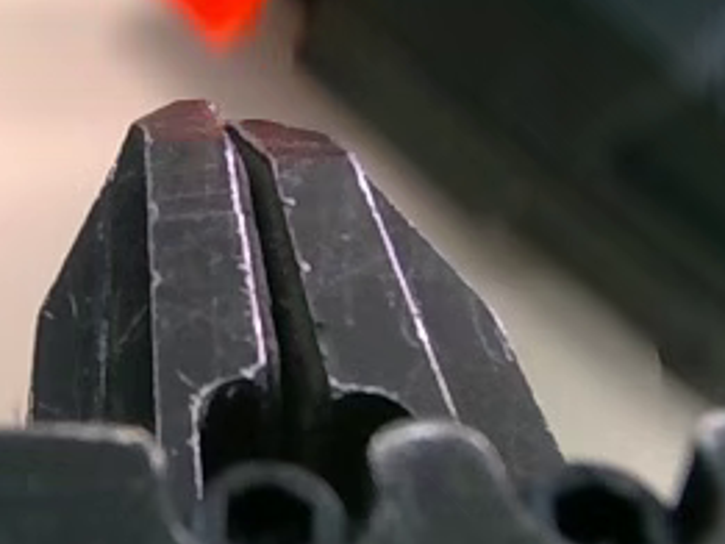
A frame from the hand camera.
Question: Does point (556,309) appear closer to the camera than point (112,337) in this picture?
Answer: No

Question: Tell which is farther away: point (112,367) or point (420,12). Answer in a sentence.
Answer: Comparing point (112,367) with point (420,12), the object at greater depth is point (420,12).

Question: Compute the depth of point (281,56) in camera coordinates. (in cm) No need to be exact. Answer in a sentence.
Answer: From the look of it, point (281,56) is 17 centimetres from the camera.

Question: Camera-to-point (118,56) range (cm)? No need to be exact. Answer in a sentence.
Answer: In camera coordinates, point (118,56) has a depth of 16 centimetres.

